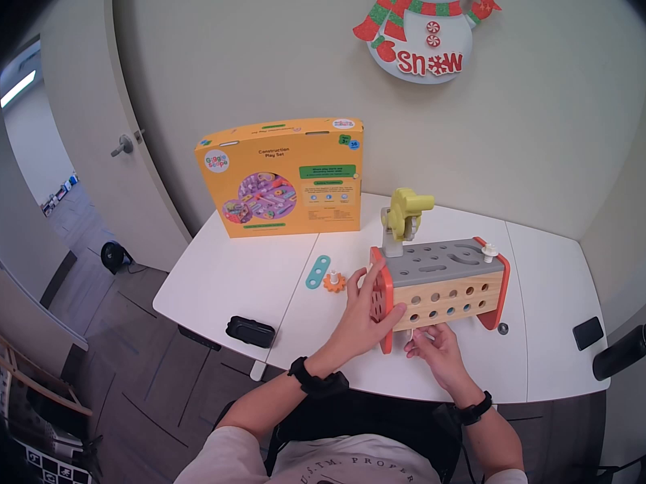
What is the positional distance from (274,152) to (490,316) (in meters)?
0.607

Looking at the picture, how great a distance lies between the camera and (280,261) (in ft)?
2.142

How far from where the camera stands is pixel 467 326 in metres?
0.484

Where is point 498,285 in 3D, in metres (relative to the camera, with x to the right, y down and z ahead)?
(0.325, 0.080, 0.375)

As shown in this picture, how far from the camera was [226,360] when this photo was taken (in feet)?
3.733

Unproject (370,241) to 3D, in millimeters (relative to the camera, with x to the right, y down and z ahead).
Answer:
(130, -3, 681)

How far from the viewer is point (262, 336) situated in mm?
502

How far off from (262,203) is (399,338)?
0.472 meters

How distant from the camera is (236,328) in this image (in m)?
0.516

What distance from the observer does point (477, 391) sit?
0.987 feet

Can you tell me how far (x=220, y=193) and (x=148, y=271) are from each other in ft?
4.988

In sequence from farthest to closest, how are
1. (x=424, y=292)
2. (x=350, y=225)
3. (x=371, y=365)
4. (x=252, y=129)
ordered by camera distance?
(x=350, y=225) > (x=252, y=129) > (x=371, y=365) > (x=424, y=292)

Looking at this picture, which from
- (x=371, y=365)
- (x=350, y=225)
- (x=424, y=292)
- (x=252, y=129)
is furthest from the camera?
(x=350, y=225)

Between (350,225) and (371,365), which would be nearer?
(371,365)

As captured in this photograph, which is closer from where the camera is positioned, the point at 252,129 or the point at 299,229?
the point at 252,129

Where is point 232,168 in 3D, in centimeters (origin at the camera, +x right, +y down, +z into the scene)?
(-22.0, -17.8, 55.7)

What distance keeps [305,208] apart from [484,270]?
45.8cm

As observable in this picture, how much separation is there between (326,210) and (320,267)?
0.151m

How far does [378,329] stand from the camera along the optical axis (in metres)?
0.357

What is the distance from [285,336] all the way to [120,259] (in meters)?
1.942

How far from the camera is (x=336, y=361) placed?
0.348 meters

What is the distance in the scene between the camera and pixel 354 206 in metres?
0.638

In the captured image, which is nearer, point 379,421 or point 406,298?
point 406,298
